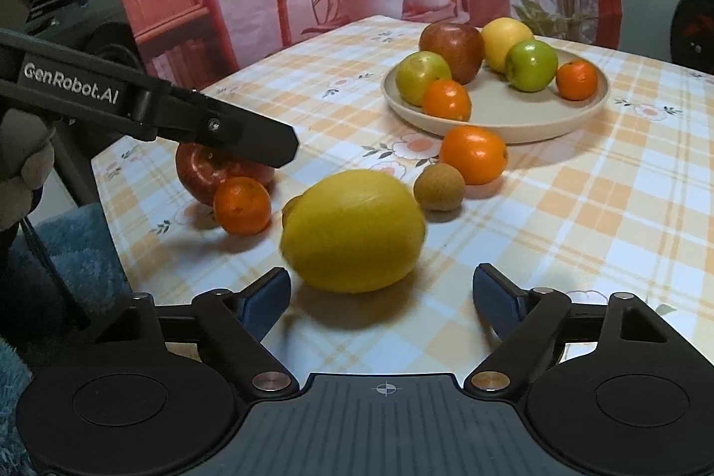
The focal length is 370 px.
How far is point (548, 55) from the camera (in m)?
0.281
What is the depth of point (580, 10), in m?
0.814
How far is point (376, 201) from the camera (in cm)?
13.1
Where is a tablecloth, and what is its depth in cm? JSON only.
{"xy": [648, 215], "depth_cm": 17.3}
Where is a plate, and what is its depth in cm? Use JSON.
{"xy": [524, 128], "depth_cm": 22.1}
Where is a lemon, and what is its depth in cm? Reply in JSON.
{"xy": [352, 230], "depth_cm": 12.9}
